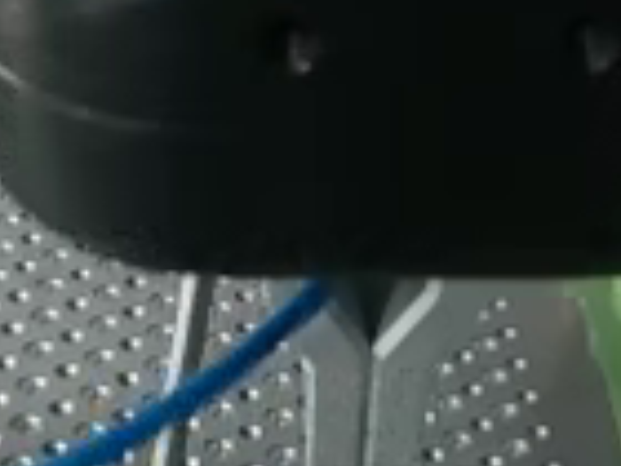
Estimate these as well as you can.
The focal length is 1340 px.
Comparing how far the spot at x=578, y=437 and the spot at x=263, y=90 are from the camera, the nearer is the spot at x=263, y=90.
The spot at x=184, y=228 has a depth from the camera of 8.8cm.
The spot at x=68, y=277 lies at roughly 47.9cm from the camera.
Measured from the camera, the closer of the spot at x=286, y=357 and the spot at x=388, y=241 is the spot at x=388, y=241.
The spot at x=219, y=423 sits 42.3cm from the camera.
Between the spot at x=219, y=423 and the spot at x=388, y=241, the distance is 34.1cm.
